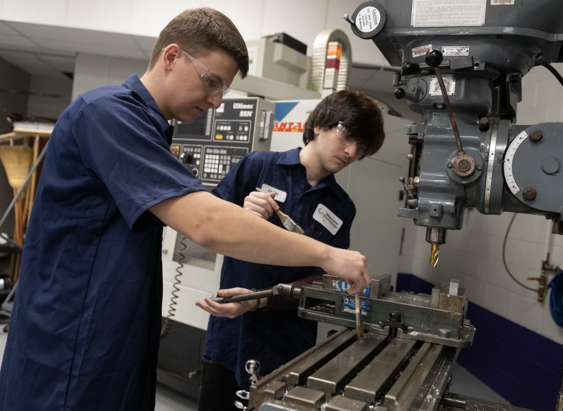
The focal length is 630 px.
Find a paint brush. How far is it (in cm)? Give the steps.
Pixel: (286, 220)
Edges: (256, 188), (300, 233)
Span in the image = √((300 − 256)² + (233 − 188)²) = 63 px
Actual span ≈ 16.2 cm
Depth = focal length × actual span ÷ span in the image = 630 × 16.2 ÷ 63 = 162.0 cm
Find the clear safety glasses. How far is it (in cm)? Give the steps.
Pixel: (209, 77)
Edges: (164, 47), (225, 93)
Span in the image = √((225 − 164)² + (93 − 47)²) = 76 px
Actual span ≈ 16.2 cm
Depth = focal length × actual span ÷ span in the image = 630 × 16.2 ÷ 76 = 134.3 cm
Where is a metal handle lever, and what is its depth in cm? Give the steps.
Pixel: (262, 294)
Edges: (212, 300), (300, 289)
Span in the image = √((300 − 212)² + (300 − 289)²) = 89 px
Actual span ≈ 20.8 cm
Depth = focal length × actual span ÷ span in the image = 630 × 20.8 ÷ 89 = 147.2 cm
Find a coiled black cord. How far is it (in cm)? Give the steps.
Pixel: (175, 291)
Edges: (165, 337), (185, 238)
Span in the image = √((185 − 165)² + (337 − 238)²) = 101 px
Actual span ≈ 39.2 cm
Depth = focal length × actual span ÷ span in the image = 630 × 39.2 ÷ 101 = 244.5 cm
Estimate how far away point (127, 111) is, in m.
1.19
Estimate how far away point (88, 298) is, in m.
1.24
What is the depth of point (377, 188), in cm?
238.7
